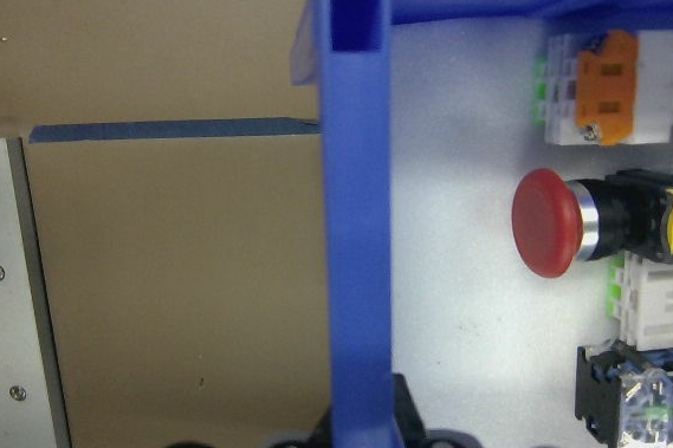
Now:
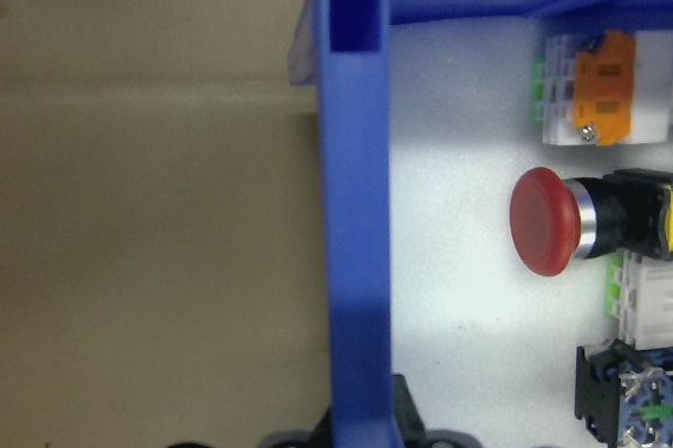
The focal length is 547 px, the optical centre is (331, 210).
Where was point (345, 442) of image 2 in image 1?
moved
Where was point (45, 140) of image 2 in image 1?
out of view
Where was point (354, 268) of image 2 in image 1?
moved
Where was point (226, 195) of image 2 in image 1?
out of view
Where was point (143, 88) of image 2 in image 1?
out of view
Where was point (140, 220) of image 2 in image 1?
out of view
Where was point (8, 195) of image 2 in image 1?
out of view
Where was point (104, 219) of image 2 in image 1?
out of view
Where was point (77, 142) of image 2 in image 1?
out of view
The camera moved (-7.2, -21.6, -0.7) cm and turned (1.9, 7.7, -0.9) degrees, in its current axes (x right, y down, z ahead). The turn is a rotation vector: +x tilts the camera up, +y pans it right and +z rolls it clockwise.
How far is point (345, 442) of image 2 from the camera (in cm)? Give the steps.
Same point in image 1: it moved, so can't triangulate
Depth by eye ≈ 10.4 cm
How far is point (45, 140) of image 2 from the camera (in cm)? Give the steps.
Same point in image 1: out of view, so can't triangulate
Depth by eye ≈ 26.5 cm
